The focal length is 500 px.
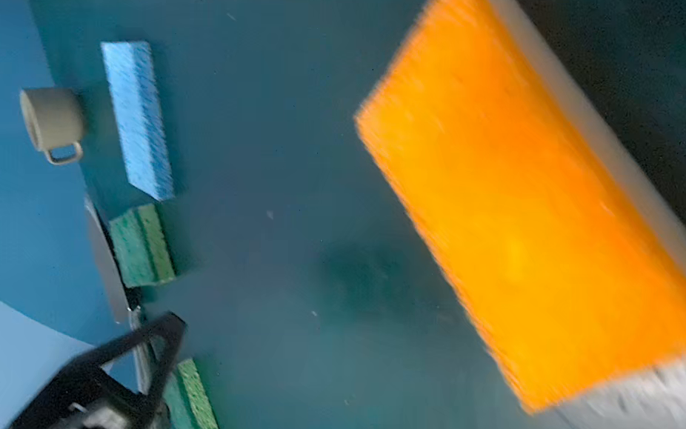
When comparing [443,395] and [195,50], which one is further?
[195,50]

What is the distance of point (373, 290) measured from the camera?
24.7 cm

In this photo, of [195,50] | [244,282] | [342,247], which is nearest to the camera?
[342,247]

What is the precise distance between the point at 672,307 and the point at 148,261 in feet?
1.486

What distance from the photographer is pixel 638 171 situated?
0.132m

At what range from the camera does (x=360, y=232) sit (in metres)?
0.243

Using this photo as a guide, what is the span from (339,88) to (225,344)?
0.273 metres

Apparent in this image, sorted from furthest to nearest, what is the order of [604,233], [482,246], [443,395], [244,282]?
1. [244,282]
2. [443,395]
3. [482,246]
4. [604,233]

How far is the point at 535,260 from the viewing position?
0.150 m

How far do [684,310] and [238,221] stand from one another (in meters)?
0.283

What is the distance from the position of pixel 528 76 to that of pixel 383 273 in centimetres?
12.2

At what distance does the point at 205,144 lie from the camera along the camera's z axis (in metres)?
0.364

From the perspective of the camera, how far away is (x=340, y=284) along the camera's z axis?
0.883 feet

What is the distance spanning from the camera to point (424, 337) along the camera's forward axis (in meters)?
0.225

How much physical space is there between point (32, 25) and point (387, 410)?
0.758 meters

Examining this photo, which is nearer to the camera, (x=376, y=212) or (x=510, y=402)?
(x=510, y=402)

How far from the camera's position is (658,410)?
0.147 metres

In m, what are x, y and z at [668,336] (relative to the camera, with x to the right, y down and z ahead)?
(0.083, 0.029, 0.120)

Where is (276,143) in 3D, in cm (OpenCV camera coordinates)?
(-3.6, -3.8, 28.6)

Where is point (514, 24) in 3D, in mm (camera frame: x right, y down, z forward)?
(51, -52, 143)

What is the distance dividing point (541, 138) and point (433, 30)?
0.159 ft

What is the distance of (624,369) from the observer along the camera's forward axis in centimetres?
13.2
